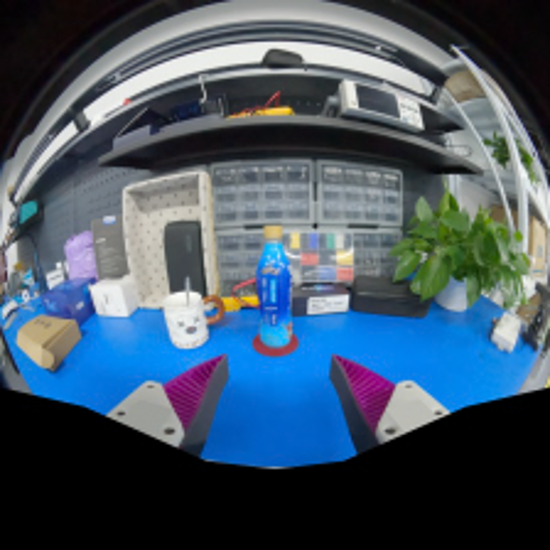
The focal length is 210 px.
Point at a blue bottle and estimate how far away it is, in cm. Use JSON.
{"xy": [273, 278], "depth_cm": 34.5}
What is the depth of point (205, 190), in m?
0.46
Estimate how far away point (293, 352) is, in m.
0.38
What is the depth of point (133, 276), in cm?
51.1
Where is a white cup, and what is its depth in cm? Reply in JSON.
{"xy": [187, 322], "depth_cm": 35.8}
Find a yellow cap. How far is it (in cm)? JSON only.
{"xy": [271, 232], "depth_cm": 34.4}
